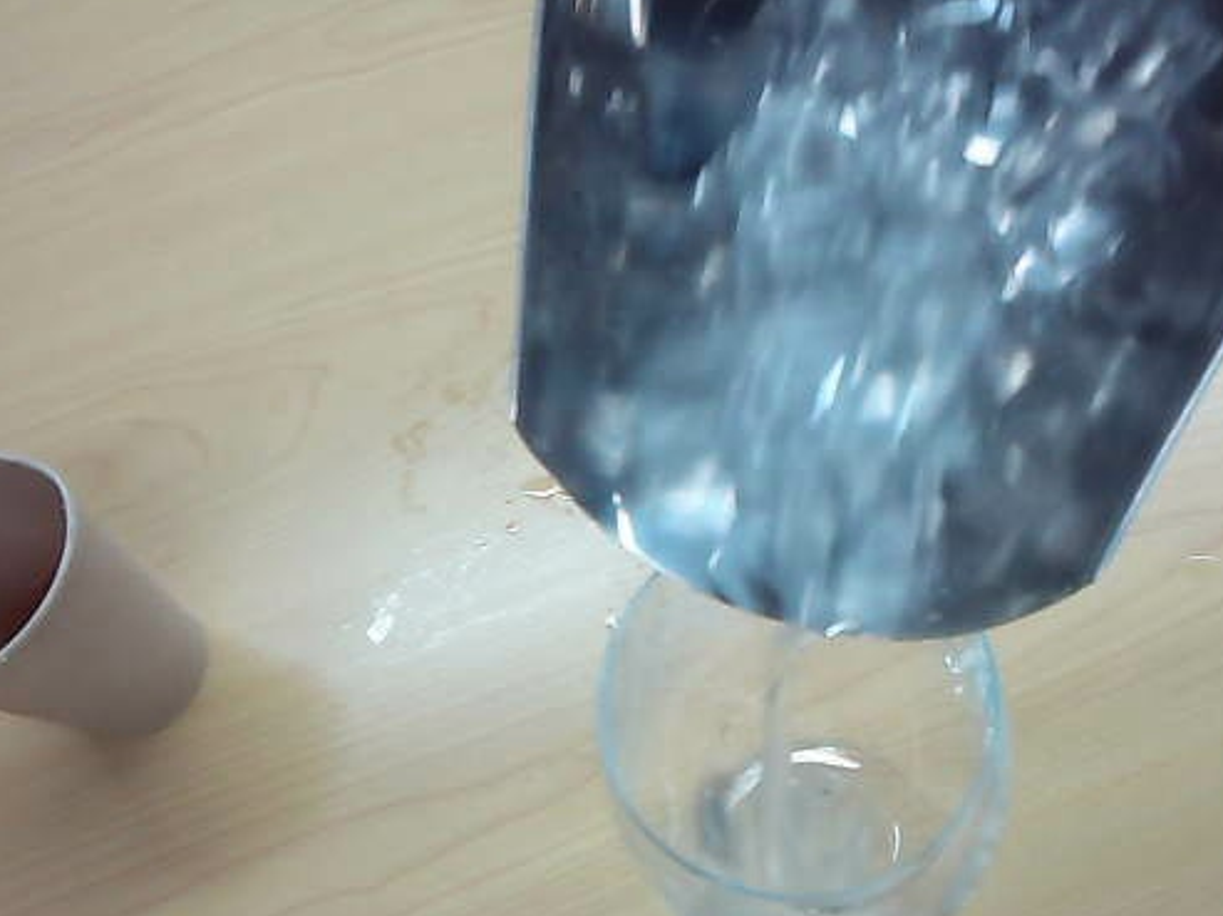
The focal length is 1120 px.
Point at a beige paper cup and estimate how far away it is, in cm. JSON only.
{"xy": [95, 654], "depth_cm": 35.2}
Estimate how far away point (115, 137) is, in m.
0.535
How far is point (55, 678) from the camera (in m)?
0.343
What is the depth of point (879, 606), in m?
0.165
